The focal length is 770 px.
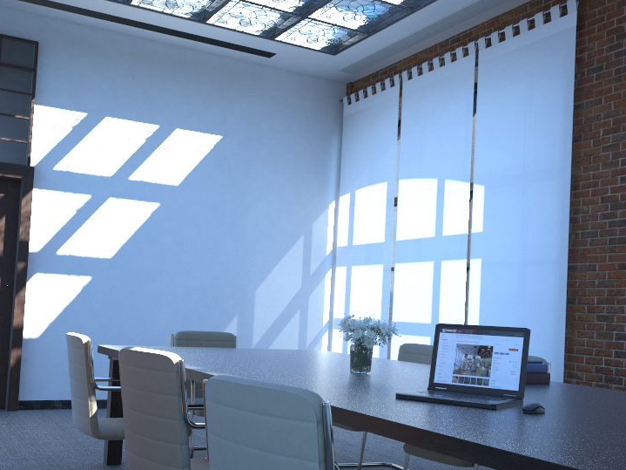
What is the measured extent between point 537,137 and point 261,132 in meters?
3.66

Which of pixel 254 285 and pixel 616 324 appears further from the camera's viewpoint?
pixel 254 285

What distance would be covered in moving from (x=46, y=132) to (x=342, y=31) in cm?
320

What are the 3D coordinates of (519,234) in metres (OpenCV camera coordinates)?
(1.79, -0.01, 6.65)

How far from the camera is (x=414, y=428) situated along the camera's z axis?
6.77 ft

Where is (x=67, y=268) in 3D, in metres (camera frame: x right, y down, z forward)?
(-2.53, 0.35, 8.05)

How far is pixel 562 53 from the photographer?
6.43m

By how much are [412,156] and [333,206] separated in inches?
65.4

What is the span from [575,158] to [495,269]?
1.21 metres

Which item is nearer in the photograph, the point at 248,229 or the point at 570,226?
the point at 570,226

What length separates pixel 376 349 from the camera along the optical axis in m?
8.46

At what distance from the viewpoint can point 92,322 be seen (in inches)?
320

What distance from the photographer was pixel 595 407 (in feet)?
9.15

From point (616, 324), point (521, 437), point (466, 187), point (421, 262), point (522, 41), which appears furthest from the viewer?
point (421, 262)

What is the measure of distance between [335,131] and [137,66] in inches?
99.1

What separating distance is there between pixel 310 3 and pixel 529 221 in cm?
291

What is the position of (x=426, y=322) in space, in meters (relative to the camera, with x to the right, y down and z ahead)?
(1.14, 0.88, 7.70)

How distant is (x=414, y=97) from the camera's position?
27.2 ft

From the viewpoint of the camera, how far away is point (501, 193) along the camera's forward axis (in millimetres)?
6911

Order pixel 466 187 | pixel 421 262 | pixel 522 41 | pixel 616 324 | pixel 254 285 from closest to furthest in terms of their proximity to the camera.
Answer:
pixel 616 324
pixel 522 41
pixel 466 187
pixel 421 262
pixel 254 285

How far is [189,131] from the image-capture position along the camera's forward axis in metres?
8.78

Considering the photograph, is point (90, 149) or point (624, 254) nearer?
point (624, 254)

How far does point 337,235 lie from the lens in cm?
959
